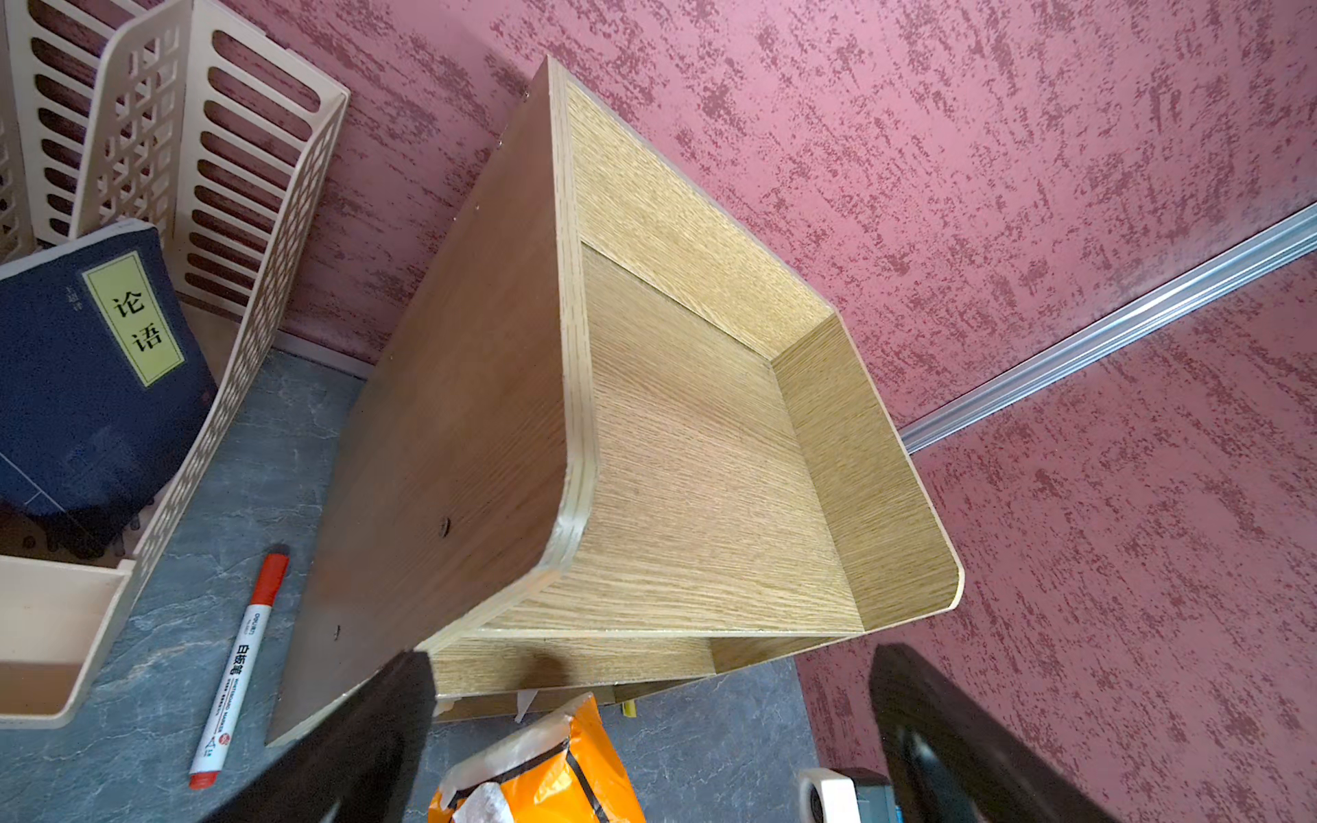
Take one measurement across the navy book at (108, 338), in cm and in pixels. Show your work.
Actual size ~ 21.0 cm
Opposite edges: (108, 226), (108, 544)
Size in the image = 544 - 226 = 318 px
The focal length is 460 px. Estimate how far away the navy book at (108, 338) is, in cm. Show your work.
Depth = focal length * actual size / size in the image = 460 * 21.0 / 318 = 30.4 cm
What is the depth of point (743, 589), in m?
0.276
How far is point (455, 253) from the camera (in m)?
0.289
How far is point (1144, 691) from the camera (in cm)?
54.2
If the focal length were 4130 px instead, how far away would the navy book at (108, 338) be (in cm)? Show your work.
Depth = focal length * actual size / size in the image = 4130 * 21.0 / 318 = 272.7 cm
